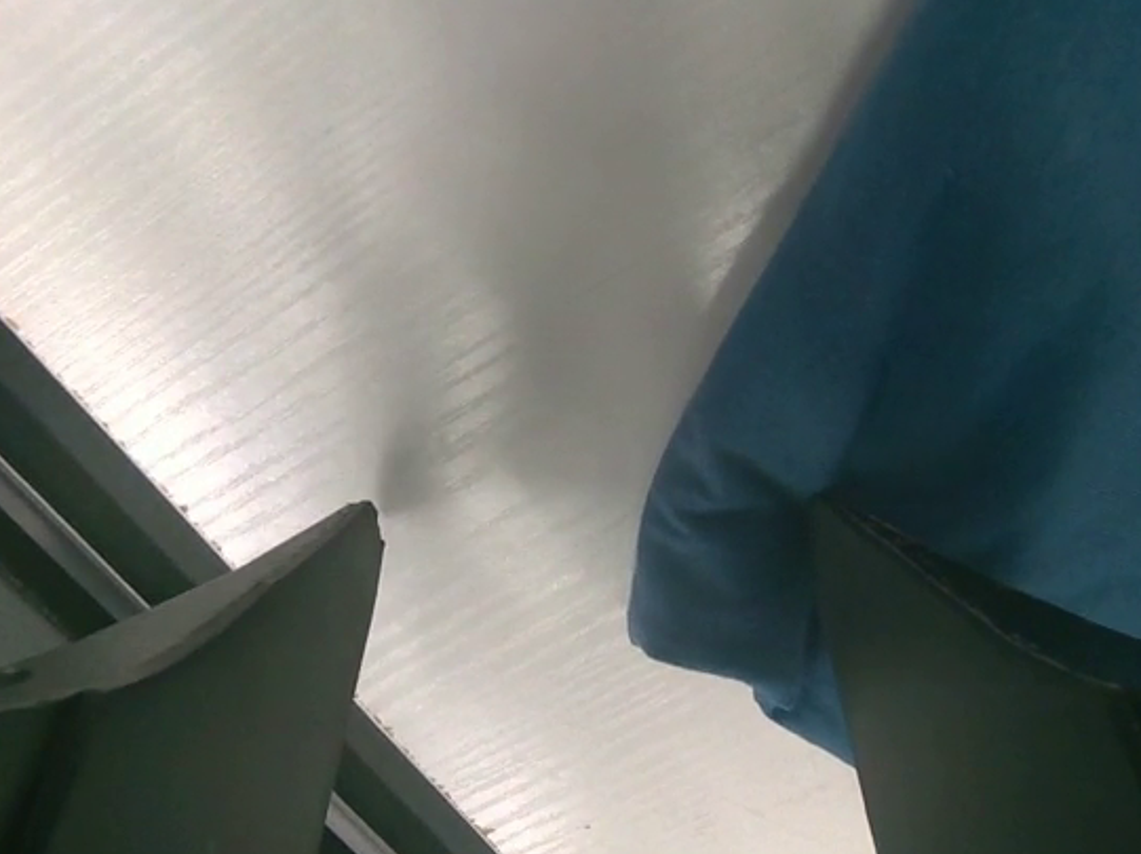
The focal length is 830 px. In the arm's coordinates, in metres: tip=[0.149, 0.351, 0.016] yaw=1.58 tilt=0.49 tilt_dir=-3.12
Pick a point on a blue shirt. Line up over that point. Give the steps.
Blue shirt: pixel (735, 583)
Spot straight below the gripper: (592, 512)
Offset right in the picture: about 0.026 m
Offset up in the picture: about -0.008 m
Picture right, in the arm's axes = (cos(yaw), sin(yaw)) = (cos(1.58), sin(1.58)) = (-0.009, 1.000)
Picture up, in the arm's axes = (-sin(yaw), cos(yaw)) = (-1.000, -0.009)
Move = offset right * picture right + offset up * picture up = 0.026 * (-0.009, 1.000) + (-0.008) * (-1.000, -0.009) = (0.008, 0.026) m
Goal = tip + move = (0.149, 0.351) + (0.008, 0.026) = (0.157, 0.377) m
Length of the move = sqrt(0.008^2 + 0.026^2) = 0.027 m
Lined up before moving (within 0.02 m)? 0.027 >= 0.02, so no
